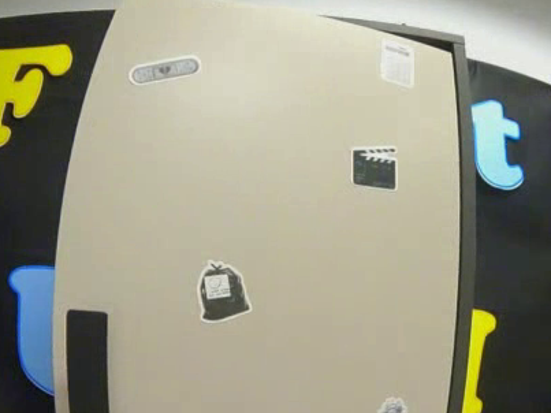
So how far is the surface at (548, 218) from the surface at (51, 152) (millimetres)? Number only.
1125

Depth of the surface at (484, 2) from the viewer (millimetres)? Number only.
1135

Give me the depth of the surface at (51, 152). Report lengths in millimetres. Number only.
802

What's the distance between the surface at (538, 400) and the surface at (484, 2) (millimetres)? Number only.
1301

